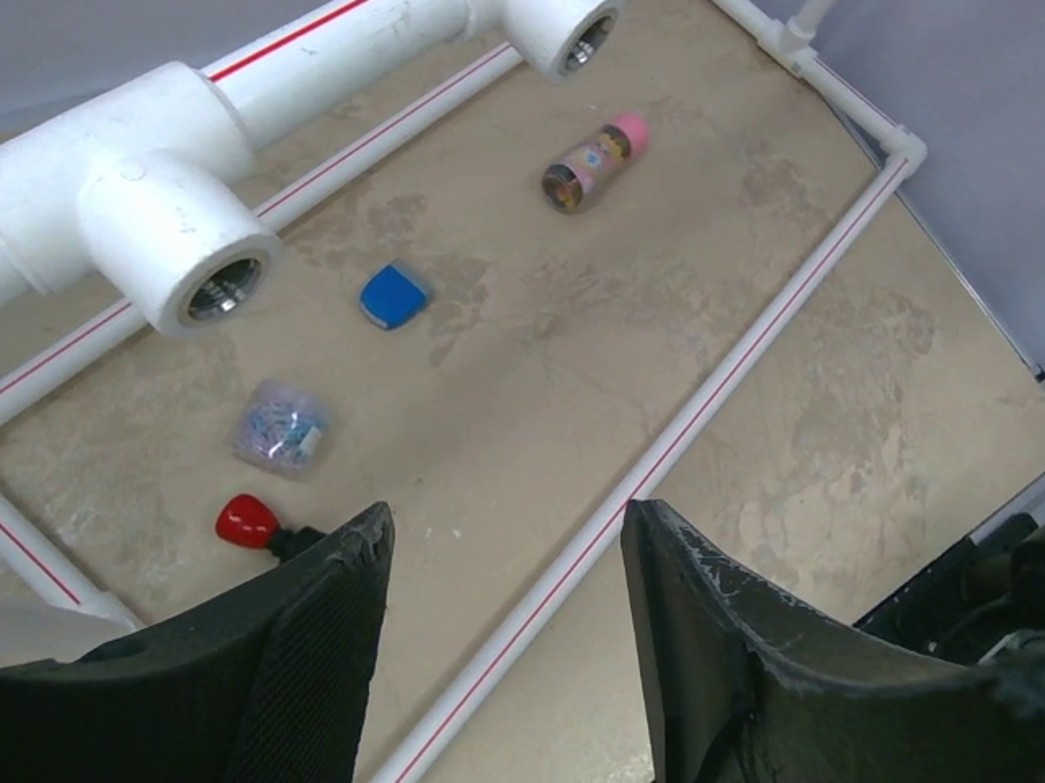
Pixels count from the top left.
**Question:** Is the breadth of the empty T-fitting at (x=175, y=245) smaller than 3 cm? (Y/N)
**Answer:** N

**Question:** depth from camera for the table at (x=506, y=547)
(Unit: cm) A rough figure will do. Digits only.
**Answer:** 55

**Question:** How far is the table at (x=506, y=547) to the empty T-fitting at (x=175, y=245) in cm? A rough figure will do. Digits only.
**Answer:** 42

